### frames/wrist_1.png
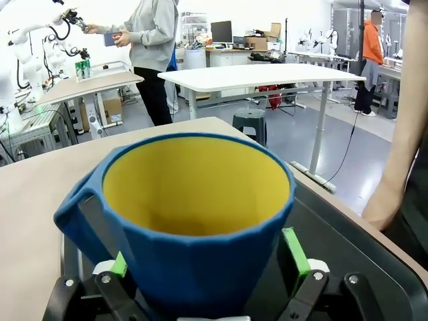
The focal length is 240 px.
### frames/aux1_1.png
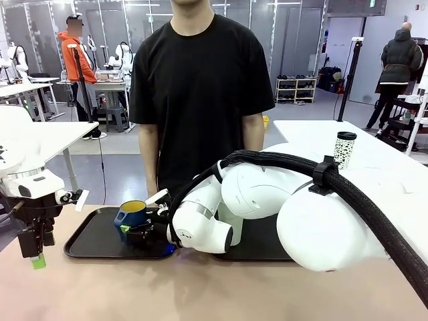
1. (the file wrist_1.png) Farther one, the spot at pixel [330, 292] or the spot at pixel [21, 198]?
spot at pixel [21, 198]
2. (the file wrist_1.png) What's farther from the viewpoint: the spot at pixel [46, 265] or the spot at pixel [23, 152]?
spot at pixel [23, 152]
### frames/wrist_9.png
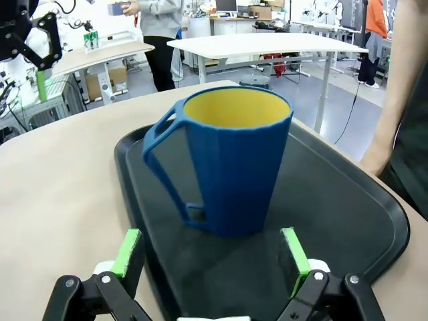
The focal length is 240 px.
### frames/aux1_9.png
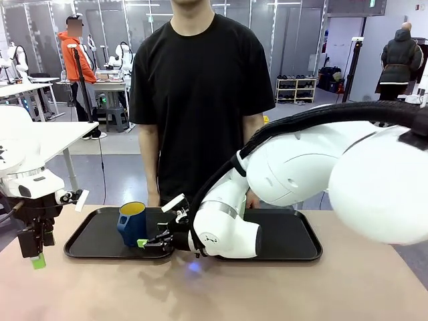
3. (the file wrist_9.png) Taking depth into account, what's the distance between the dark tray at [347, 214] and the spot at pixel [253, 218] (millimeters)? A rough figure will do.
112
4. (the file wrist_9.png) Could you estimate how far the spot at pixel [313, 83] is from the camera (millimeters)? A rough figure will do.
3127
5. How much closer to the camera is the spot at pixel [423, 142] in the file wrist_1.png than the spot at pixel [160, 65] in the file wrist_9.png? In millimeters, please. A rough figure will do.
1223
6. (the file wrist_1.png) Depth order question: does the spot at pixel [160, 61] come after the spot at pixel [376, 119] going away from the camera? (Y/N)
N
